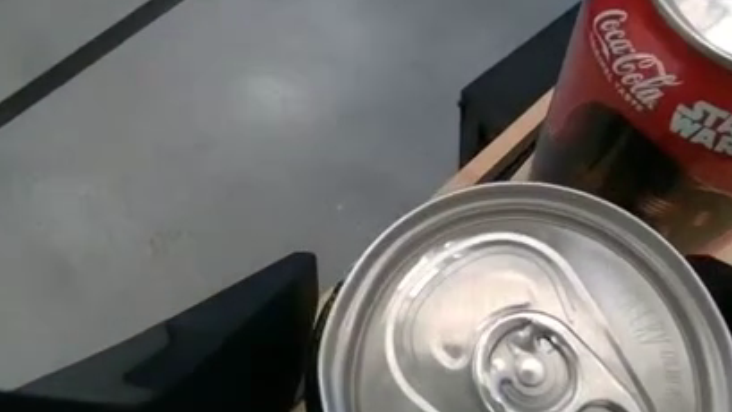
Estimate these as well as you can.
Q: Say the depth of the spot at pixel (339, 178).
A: approx. 4.3 ft
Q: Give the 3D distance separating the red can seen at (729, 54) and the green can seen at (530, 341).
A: approx. 0.2 ft
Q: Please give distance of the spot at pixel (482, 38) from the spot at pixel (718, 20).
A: approx. 4.6 ft
